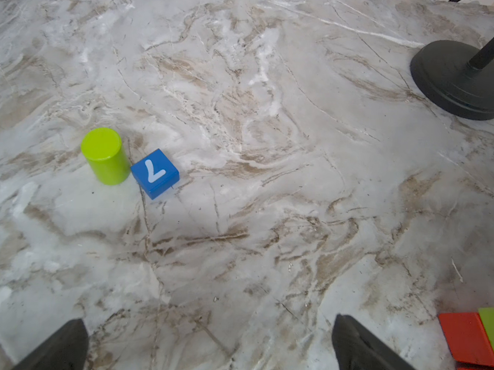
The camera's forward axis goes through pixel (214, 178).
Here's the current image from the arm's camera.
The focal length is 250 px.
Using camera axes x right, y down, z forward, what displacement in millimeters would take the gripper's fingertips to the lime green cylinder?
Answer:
(-84, -84, 96)
